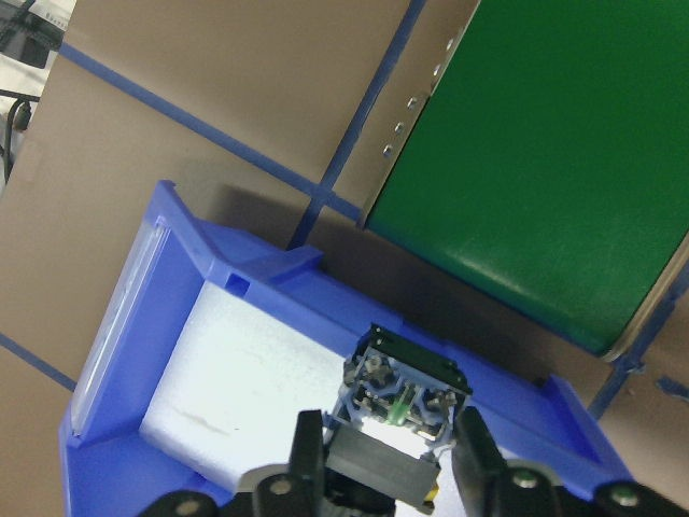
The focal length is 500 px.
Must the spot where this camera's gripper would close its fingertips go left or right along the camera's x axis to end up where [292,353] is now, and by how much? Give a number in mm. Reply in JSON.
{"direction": "left", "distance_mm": 51}

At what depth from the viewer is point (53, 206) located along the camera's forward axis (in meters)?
0.401

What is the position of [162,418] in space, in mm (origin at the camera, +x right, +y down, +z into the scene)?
(-138, 117, 371)

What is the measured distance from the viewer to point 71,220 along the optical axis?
0.400 m

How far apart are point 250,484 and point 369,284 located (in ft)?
0.816

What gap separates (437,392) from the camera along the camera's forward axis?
148 millimetres

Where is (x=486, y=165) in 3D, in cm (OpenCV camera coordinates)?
(7.5, -5.1, 26.9)

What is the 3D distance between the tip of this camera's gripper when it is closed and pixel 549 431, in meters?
0.131

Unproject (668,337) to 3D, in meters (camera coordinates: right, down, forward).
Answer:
(0.211, 0.051, 0.328)

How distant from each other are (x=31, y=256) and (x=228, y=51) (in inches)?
9.21

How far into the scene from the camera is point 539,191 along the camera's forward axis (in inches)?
10.45

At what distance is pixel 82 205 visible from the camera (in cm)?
39.7

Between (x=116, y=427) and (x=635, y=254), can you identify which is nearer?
(x=635, y=254)

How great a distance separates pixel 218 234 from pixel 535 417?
0.204m

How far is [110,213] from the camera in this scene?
39.3 cm

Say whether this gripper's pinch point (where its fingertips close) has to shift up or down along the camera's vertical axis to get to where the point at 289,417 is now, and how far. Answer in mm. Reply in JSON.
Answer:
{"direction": "down", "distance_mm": 53}

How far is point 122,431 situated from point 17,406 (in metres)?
0.136

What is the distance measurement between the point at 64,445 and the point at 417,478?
0.304 m

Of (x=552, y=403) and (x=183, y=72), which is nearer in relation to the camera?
(x=552, y=403)

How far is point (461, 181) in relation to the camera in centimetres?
27.2

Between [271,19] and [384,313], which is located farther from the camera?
[271,19]

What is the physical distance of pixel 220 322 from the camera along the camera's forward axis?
0.354 m

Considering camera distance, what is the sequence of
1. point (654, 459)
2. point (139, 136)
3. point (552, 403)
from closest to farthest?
point (552, 403)
point (654, 459)
point (139, 136)

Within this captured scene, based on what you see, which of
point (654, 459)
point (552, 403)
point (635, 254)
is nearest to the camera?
point (635, 254)

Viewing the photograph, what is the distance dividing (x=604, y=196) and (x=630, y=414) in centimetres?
16.8

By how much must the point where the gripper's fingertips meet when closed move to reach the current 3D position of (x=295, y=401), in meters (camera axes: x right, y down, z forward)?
(-0.049, 0.041, 0.188)

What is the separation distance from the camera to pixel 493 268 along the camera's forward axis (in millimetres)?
274
